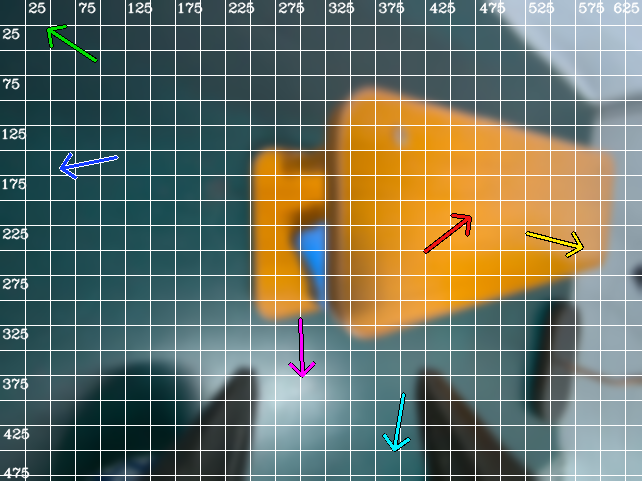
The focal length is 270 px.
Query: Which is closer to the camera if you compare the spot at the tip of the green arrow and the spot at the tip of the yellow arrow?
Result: The spot at the tip of the green arrow is the nearer one.
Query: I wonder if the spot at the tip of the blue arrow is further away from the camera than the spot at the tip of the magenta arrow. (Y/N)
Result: N
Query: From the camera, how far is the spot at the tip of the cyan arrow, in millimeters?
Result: About 328 mm from the camera.
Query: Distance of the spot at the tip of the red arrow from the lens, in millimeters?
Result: Its depth is about 139 mm.
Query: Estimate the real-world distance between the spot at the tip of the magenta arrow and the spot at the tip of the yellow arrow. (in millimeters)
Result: I'd say 262 mm.
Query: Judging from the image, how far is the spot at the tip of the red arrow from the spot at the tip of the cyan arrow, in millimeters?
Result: I get 313 mm.
